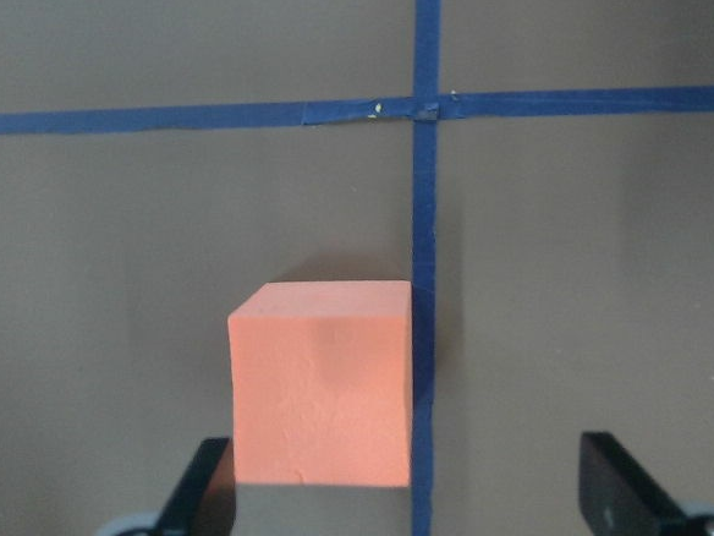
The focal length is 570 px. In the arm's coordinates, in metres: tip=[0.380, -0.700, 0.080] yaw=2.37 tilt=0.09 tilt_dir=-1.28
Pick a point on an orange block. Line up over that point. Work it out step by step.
Orange block: pixel (323, 382)
Where the gripper would land: (403, 415)
Offset right in the picture: about -0.026 m
Offset up in the picture: about 0.011 m
Picture right, in the arm's axes = (cos(yaw), sin(yaw)) = (cos(2.37), sin(2.37)) = (-0.717, 0.697)
Picture up, in the arm's axes = (-sin(yaw), cos(yaw)) = (-0.697, -0.717)
Move = offset right * picture right + offset up * picture up = -0.026 * (-0.717, 0.697) + 0.011 * (-0.697, -0.717) = (0.011, -0.026) m
Goal = tip + move = (0.380, -0.700) + (0.011, -0.026) = (0.391, -0.726) m
Distance to move = sqrt(0.011^2 + (-0.026)^2) = 0.028 m
Lined up before moving (within 0.02 m)? 0.028 >= 0.02, so no
